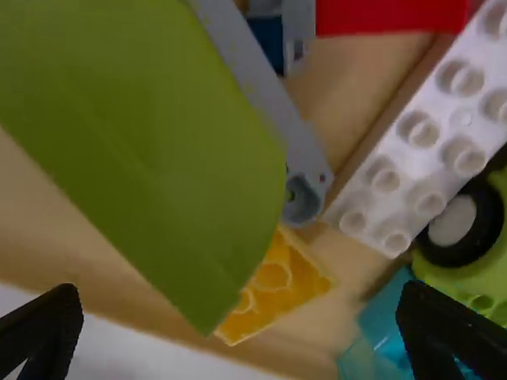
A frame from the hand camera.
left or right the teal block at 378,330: right
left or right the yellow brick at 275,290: right
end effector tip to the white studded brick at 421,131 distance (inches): 3
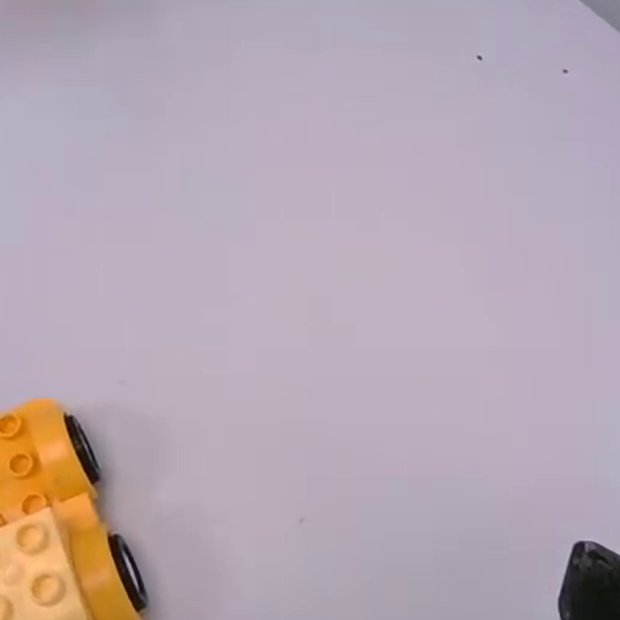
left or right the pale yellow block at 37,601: left
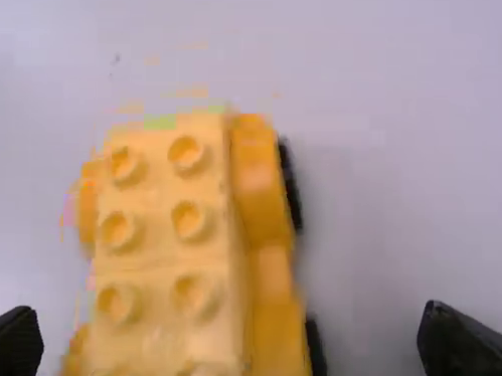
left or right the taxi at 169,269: left
